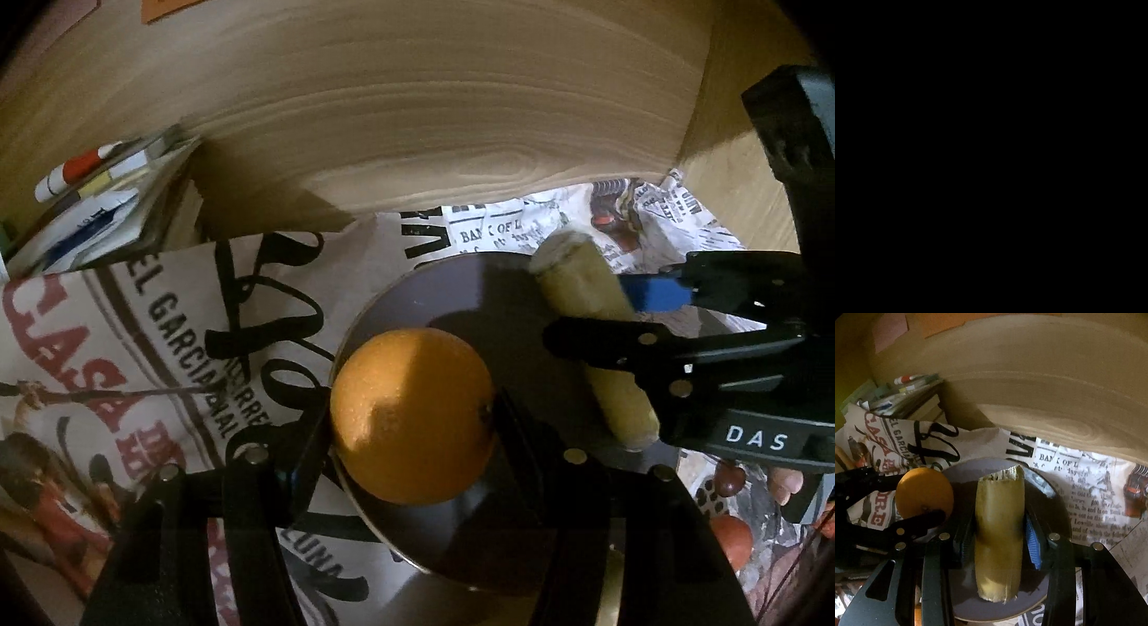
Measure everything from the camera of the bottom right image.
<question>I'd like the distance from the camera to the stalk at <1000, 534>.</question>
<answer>approx. 9.3 cm</answer>
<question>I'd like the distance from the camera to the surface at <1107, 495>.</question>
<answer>approx. 16.3 cm</answer>
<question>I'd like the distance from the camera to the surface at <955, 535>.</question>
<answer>approx. 8.0 cm</answer>
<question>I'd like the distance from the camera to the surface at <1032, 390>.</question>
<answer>approx. 16.8 cm</answer>
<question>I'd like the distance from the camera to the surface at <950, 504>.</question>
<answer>approx. 14.4 cm</answer>
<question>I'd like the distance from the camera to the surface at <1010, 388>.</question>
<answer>approx. 18.0 cm</answer>
